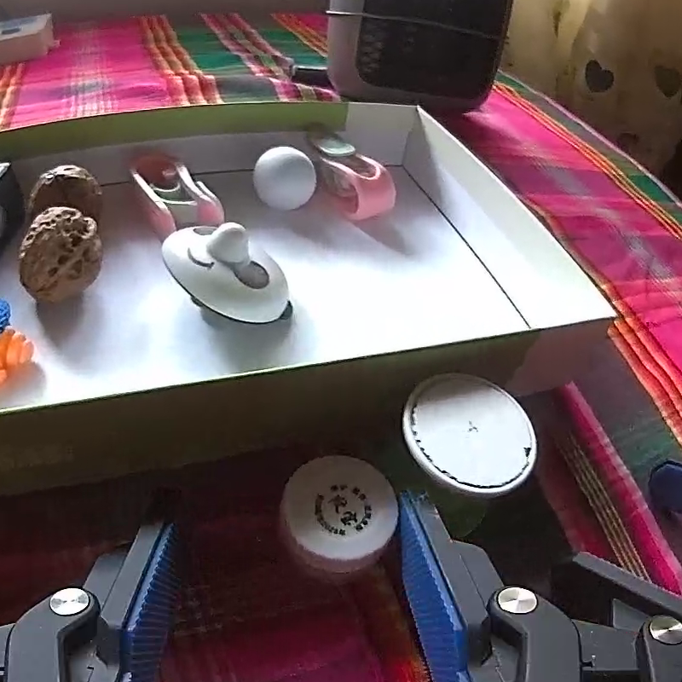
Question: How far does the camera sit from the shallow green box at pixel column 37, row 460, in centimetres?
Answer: Approximately 11.2 centimetres.

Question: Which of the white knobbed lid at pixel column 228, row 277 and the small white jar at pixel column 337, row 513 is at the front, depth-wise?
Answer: The small white jar.

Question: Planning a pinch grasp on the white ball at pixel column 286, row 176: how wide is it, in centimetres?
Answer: Approximately 2.6 centimetres.

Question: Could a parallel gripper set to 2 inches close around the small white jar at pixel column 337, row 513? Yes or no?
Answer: Yes.

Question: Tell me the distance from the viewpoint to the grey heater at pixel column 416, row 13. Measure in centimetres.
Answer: Approximately 26.0 centimetres.

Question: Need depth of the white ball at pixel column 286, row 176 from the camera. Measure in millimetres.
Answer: Approximately 200 millimetres.

